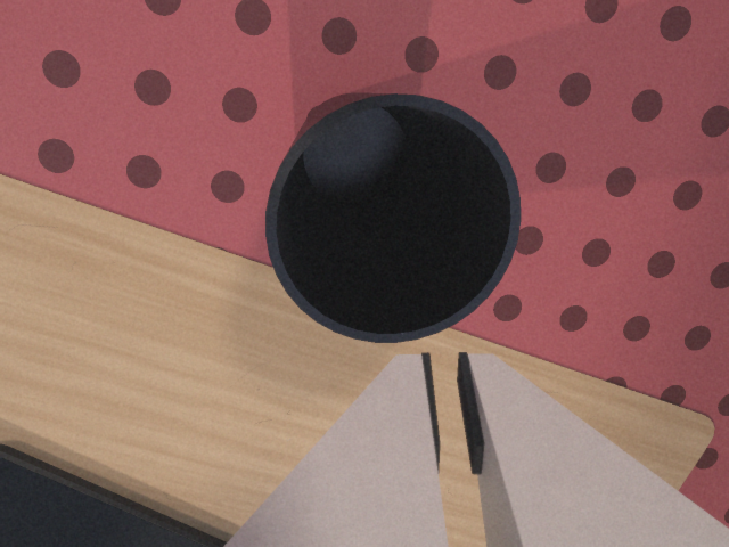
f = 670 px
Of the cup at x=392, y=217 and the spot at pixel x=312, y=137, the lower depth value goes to the spot at pixel x=312, y=137.
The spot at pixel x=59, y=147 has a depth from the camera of 269 mm.
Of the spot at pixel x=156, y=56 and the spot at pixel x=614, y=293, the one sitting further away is the spot at pixel x=614, y=293.
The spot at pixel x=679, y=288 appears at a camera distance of 327 mm.
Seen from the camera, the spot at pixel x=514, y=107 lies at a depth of 286 mm.
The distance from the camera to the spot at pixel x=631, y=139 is 297 mm.
